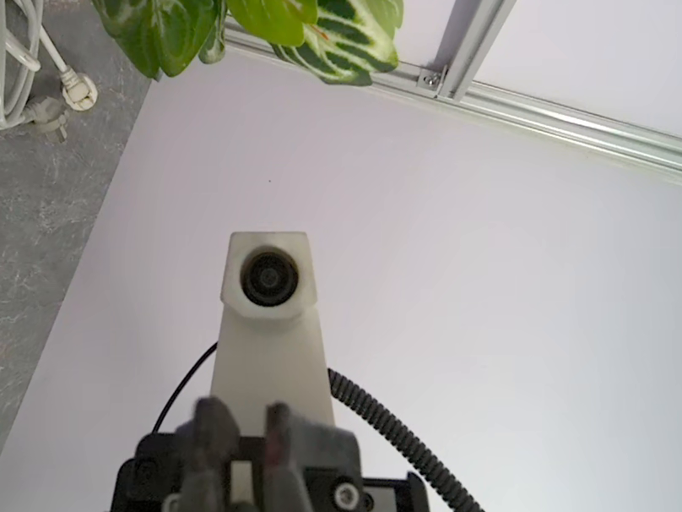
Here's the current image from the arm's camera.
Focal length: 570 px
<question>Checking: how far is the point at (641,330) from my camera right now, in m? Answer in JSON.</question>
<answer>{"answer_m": 0.779}</answer>
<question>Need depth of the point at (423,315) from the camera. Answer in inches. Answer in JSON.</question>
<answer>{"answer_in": 29.9}</answer>
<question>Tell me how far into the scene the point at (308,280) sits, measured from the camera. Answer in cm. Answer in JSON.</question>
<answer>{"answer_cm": 18.7}</answer>
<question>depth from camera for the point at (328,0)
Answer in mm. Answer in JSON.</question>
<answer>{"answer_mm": 166}</answer>
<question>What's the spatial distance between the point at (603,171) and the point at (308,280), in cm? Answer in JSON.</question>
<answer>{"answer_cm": 70.7}</answer>
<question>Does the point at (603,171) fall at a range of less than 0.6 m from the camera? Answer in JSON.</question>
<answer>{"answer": false}</answer>
